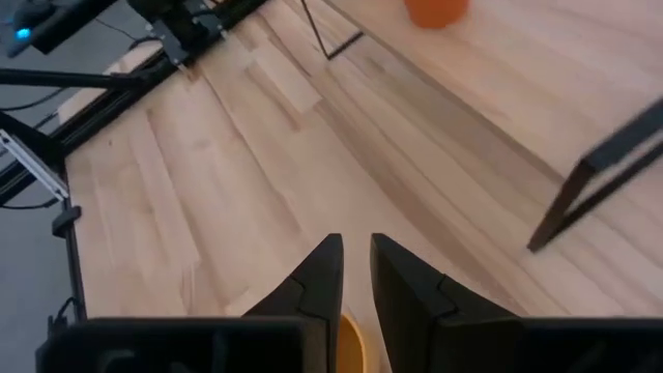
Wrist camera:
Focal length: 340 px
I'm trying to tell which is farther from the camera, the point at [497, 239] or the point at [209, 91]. point at [209, 91]
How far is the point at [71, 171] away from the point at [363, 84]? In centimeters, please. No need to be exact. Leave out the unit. 59
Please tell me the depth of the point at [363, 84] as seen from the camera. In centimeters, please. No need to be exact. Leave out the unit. 51
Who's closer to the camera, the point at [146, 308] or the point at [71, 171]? point at [146, 308]
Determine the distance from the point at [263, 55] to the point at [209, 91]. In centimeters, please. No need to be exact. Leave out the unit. 12
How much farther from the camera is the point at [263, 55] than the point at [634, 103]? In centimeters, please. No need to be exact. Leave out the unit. 40
